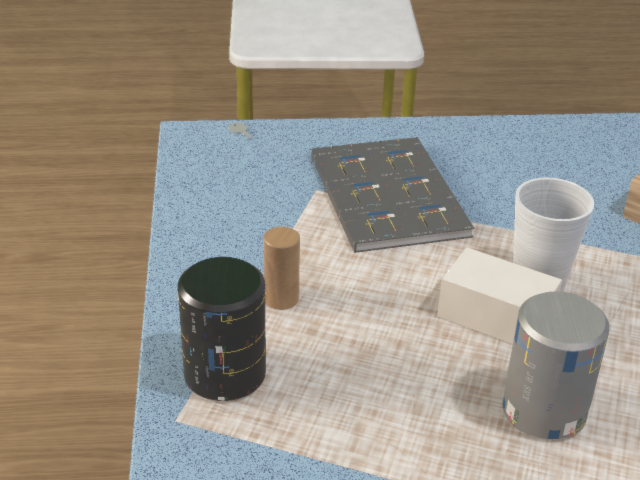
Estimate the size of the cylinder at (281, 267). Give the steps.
Actual size ≈ 8.3 cm
Endpoints: (281, 226), (281, 309)
Size in pixels = 309 - 226 = 83 px
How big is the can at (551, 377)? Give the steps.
Actual size ≈ 12.5 cm
Endpoints: (540, 437), (569, 293)
Size in pixels = sqrt((569 - 540)^2 + (437 - 293)^2) = 147 px
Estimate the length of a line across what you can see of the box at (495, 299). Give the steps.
Actual size ≈ 7.4 cm
Endpoints: (484, 333), (508, 262)
Size in pixels = sqrt((508 - 484)^2 + (333 - 262)^2) = 75 px
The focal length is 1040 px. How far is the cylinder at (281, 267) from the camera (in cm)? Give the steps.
Depth = focal length * actual size / size in pixels = 1040 * 8.3 / 83 = 104.0 cm
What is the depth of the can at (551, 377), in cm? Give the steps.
Depth = focal length * actual size / size in pixels = 1040 * 12.5 / 147 = 88.4 cm
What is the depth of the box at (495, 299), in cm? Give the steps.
Depth = focal length * actual size / size in pixels = 1040 * 7.4 / 75 = 102.6 cm
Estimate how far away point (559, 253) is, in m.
0.996
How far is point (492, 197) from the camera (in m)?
1.191
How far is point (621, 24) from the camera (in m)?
3.599
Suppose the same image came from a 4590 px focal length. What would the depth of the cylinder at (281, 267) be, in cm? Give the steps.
Depth = focal length * actual size / size in pixels = 4590 * 8.3 / 83 = 459.0 cm
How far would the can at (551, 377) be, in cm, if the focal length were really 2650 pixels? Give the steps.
Depth = focal length * actual size / size in pixels = 2650 * 12.5 / 147 = 225.3 cm
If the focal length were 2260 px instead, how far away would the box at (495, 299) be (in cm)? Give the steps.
Depth = focal length * actual size / size in pixels = 2260 * 7.4 / 75 = 223.0 cm
